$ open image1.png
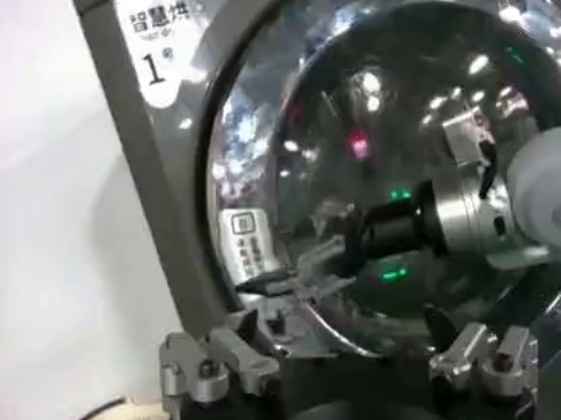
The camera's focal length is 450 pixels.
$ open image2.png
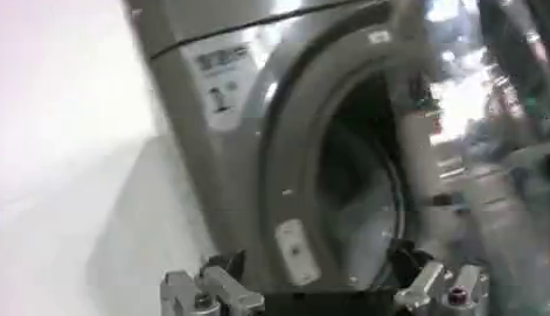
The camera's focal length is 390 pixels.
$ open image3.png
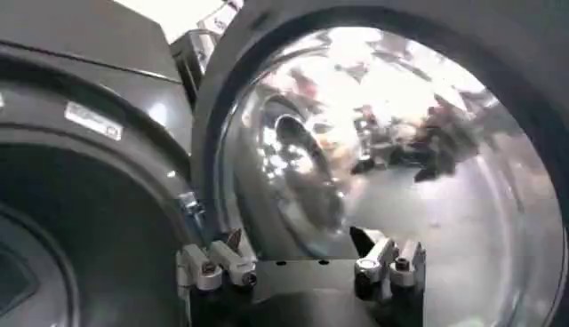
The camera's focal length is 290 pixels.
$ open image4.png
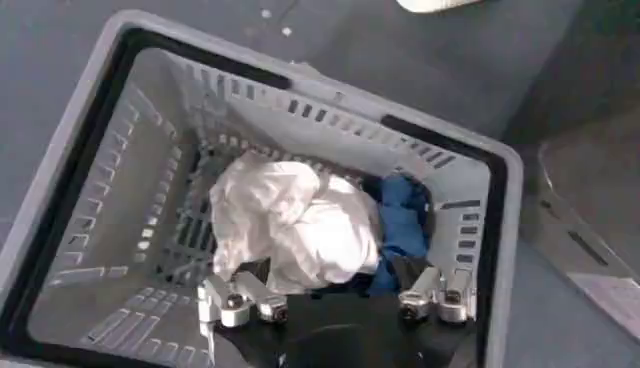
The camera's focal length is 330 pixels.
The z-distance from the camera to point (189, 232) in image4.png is 17 inches.
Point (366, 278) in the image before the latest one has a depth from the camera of 5 inches.
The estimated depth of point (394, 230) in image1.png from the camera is 15 inches.
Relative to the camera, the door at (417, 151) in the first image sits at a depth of 22 inches.
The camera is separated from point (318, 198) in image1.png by 22 inches.
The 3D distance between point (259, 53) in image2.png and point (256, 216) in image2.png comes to 8 inches.
